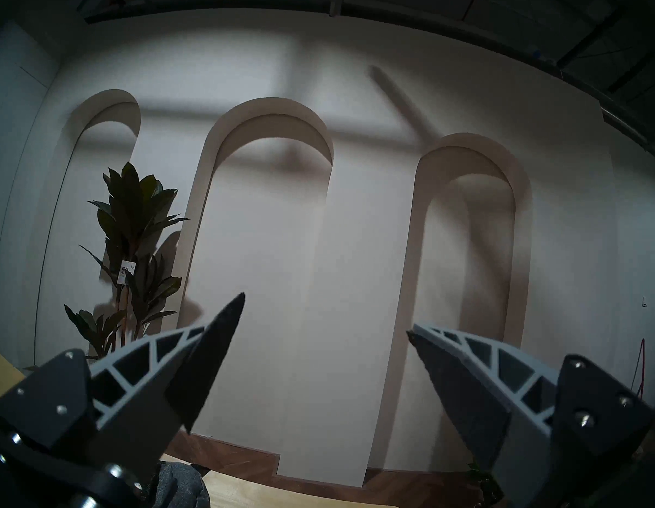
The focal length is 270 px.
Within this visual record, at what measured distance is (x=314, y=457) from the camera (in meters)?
1.370

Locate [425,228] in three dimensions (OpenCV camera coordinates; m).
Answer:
(0.635, -0.162, 1.698)

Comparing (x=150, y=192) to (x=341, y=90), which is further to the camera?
(x=341, y=90)

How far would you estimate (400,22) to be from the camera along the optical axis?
5.539 ft

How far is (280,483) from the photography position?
128.1cm

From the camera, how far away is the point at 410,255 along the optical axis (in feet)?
5.505

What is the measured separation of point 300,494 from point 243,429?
4.654ft

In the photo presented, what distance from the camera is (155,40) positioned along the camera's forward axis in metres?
1.624

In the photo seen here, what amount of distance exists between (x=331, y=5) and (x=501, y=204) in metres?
1.821

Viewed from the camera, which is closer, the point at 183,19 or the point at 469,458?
the point at 469,458

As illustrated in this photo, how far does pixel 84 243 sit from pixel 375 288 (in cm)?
201.5

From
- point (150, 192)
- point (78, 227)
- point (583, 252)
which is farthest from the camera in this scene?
point (78, 227)

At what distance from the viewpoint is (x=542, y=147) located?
5.192ft

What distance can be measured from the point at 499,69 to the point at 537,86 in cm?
34.4

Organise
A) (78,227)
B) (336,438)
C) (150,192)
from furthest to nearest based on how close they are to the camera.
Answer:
(78,227) > (336,438) > (150,192)

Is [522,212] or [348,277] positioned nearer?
[348,277]

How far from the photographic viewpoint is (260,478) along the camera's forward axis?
4.232 feet

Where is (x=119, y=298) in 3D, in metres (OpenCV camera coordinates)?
(-1.137, 0.246, 1.322)

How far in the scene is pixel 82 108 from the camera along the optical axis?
1593 millimetres

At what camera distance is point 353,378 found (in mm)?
1415

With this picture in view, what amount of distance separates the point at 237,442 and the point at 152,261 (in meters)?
1.225

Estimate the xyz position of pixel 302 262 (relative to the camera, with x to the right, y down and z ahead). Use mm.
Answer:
(-154, 55, 1664)

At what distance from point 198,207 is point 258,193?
39.1cm
